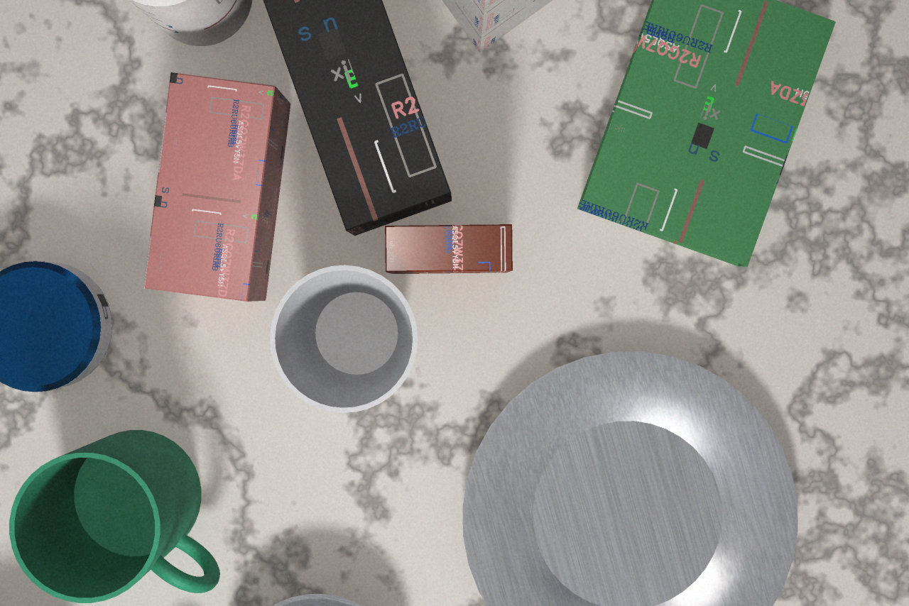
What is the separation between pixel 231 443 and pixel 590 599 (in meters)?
0.26

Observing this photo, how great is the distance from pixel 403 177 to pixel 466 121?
90mm

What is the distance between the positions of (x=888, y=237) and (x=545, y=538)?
12.08 inches

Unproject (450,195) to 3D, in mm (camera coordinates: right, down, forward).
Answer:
(-2, -68, 765)

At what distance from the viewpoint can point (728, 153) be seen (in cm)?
79.6

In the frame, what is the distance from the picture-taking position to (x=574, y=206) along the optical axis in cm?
81.8

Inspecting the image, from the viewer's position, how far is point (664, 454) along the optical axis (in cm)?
81.5

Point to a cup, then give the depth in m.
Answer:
(344, 338), 0.814 m

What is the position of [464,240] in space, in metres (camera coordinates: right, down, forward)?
(0.006, -0.038, 0.732)

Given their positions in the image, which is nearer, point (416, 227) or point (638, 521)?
point (416, 227)

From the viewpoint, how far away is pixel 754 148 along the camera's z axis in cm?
79.5

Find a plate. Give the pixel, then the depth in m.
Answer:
(630, 491), 0.815 m

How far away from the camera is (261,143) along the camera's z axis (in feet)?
2.44

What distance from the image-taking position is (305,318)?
2.561ft

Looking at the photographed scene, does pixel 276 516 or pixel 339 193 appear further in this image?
pixel 276 516

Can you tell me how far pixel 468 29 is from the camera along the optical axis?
794 mm

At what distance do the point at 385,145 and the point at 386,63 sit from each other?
5.1 cm

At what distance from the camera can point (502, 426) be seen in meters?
0.80
